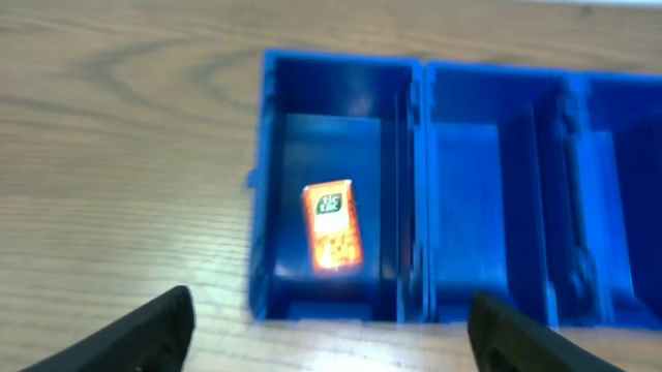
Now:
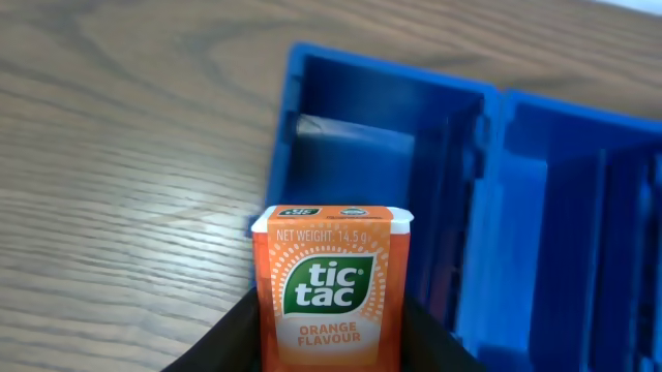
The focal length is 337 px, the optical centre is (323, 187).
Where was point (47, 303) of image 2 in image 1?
[103, 283]
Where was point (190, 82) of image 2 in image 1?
[199, 102]
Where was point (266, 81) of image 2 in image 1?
[257, 94]
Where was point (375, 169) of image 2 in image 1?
[352, 149]
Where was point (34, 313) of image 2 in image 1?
[94, 292]
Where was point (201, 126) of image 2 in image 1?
[210, 134]
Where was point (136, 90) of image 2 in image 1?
[158, 113]
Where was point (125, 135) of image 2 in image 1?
[153, 148]
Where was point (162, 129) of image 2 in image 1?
[181, 140]
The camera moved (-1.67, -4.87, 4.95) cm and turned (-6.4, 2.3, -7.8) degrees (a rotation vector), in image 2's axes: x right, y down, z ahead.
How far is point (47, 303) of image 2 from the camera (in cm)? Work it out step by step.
Same point in image 1: (103, 283)
Lens distortion: small
With the camera's turn undone = (103, 283) rotated by (6.4, -2.3, 7.8) degrees = (79, 214)
Parallax in y = 214 - 303 = -89 px
Pixels from centre = 214 - 187 = 27 px
Depth = (focal length × move down - pixels from centre × move ahead) / parallax = (337 × (-4.87) - 27 × 4.95) / (-89) = (-1641.19 - 133.65) / (-89) = -1774.84 / (-89) = 19.9 cm
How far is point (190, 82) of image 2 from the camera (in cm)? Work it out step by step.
Same point in image 1: (199, 102)
Lens distortion: small
With the camera's turn undone = (199, 102) rotated by (6.4, -2.3, 7.8) degrees = (194, 41)
Parallax in y = 41 - 82 = -41 px
Pixels from centre = 41 - 187 = -146 px
Depth = (focal length × move down - pixels from centre × move ahead) / parallax = (337 × (-4.87) - (-146) × 4.95) / (-41) = (-1641.19 - (-722.7)) / (-41) = -918.49 / (-41) = 22.4 cm
